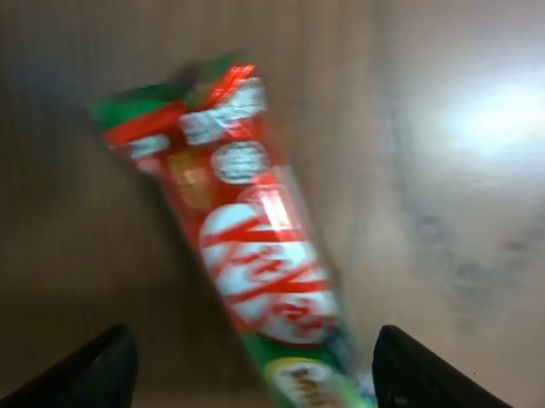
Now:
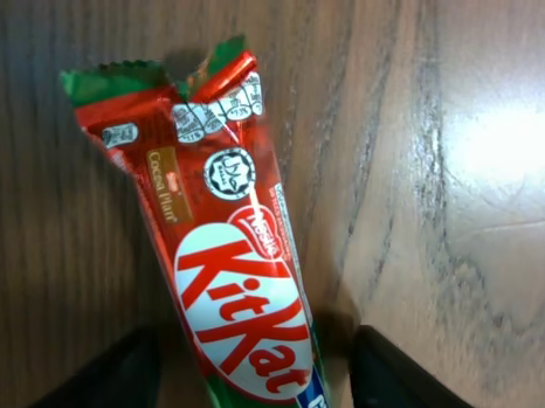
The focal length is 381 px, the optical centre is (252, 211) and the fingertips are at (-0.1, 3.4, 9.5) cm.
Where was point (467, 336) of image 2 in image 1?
[436, 283]
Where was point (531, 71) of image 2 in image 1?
[472, 60]
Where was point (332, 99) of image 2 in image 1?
[303, 90]
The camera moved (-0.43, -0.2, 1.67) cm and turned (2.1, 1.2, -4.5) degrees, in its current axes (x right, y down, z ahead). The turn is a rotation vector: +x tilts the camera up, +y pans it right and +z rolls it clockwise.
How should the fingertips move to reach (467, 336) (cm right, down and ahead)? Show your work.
Match in image 1: (436, 283)
Lens distortion: small
With the camera's turn undone = (436, 283) rotated by (-2.1, -1.2, 4.5) degrees = (421, 311)
Parallax in x = 421 - 467 = -46 px
Pixels from centre = 421 - 252 = 169 px
Depth = (focal length · move right - pixels from centre · move ahead) / parallax = (381 · (-0.43) - 169 · 1.67) / (-46) = (-163.83 - 282.23) / (-46) = -446.06 / (-46) = 9.7 cm
Right of the camera = (x - centre x) · depth / focal length = (467 - 252) · 9.7 / 381 = 5.5 cm
Down from the camera = (y - centre y) · depth / focal length = (336 - 211) · 9.7 / 381 = 3.2 cm
Offset = (right, down, depth) - fingertips = (5.5, 3.2, 9.7) - (-0.1, 3.4, 9.5) = (5.6, -0.2, 0.2) cm
Would the fingertips close on that exact spot? no
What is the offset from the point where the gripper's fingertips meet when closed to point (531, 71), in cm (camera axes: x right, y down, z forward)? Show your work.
Match in image 1: (472, 60)
Lens distortion: small
With the camera's turn undone = (472, 60) rotated by (-2.1, -1.2, 4.5) degrees = (469, 94)
Parallax in x = 469 - 531 = -62 px
Pixels from centre = 469 - 252 = 217 px
Depth = (focal length · move right - pixels from centre · move ahead) / parallax = (381 · (-0.43) - 217 · 1.67) / (-62) = (-163.83 - 362.39) / (-62) = -526.22 / (-62) = 8.5 cm
Right of the camera = (x - centre x) · depth / focal length = (531 - 252) · 8.5 / 381 = 6.2 cm
Down from the camera = (y - centre y) · depth / focal length = (71 - 211) · 8.5 / 381 = -3.1 cm
Offset = (right, down, depth) - fingertips = (6.2, -3.1, 8.5) - (-0.1, 3.4, 9.5) = (6.3, -6.5, -1.0) cm
Would the fingertips close on that exact spot? no
